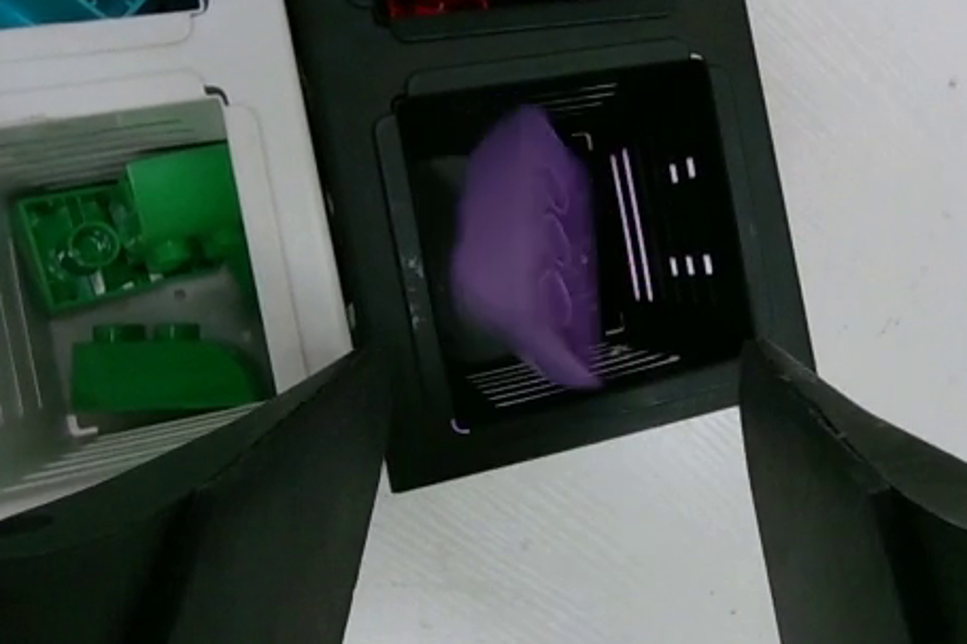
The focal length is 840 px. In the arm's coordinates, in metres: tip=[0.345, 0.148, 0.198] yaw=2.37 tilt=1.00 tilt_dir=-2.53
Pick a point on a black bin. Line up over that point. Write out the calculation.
Black bin: at (628, 41)
Going straight down, the gripper lands at: (451, 350)
Gap right in the image ≈ 0.025 m
Gap up in the image ≈ 0.075 m
Image right, in the arm's axes = (cos(yaw), sin(yaw)) = (cos(2.37), sin(2.37)) = (-0.717, 0.697)
Image up, in the arm's axes = (-sin(yaw), cos(yaw)) = (-0.697, -0.717)
Move = gap right · image right + gap up · image up = 0.025 · (-0.717, 0.697) + 0.075 · (-0.697, -0.717) = (-0.070, -0.036) m
New position = tip + move = (0.345, 0.148) + (-0.070, -0.036) = (0.275, 0.112) m
Distance to move = √((-0.070)² + (-0.036)²) = 0.079 m
Already lined up (within 0.02 m)? 0.079 ≥ 0.02, so no
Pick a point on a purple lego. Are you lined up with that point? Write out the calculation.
Purple lego: at (515, 175)
Going straight down, the gripper lands at: (451, 350)
Gap right in the image ≈ 0.005 m
Gap up in the image ≈ 0.048 m
Image right, in the arm's axes = (cos(yaw), sin(yaw)) = (cos(2.37), sin(2.37)) = (-0.717, 0.697)
Image up, in the arm's axes = (-sin(yaw), cos(yaw)) = (-0.697, -0.717)
Move = gap right · image right + gap up · image up = 0.005 · (-0.717, 0.697) + 0.048 · (-0.697, -0.717) = (-0.037, -0.031) m
New position = tip + move = (0.345, 0.148) + (-0.037, -0.031) = (0.308, 0.117) m
Distance to move = √((-0.037)² + (-0.031)²) = 0.048 m
Lined up (within 0.02 m)? 0.048 ≥ 0.02, so no
